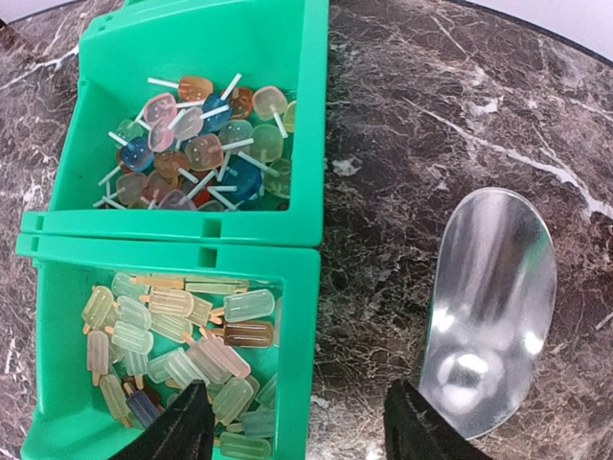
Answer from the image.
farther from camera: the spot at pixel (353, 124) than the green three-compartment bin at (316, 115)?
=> Yes.
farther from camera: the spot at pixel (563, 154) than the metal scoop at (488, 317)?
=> Yes.
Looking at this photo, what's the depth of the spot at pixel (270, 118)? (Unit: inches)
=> 7.4 in.
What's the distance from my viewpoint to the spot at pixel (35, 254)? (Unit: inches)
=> 4.4 in.
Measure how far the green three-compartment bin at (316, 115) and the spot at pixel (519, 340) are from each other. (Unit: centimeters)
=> 12.3 cm.
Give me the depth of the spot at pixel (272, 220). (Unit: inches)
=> 4.0 in.
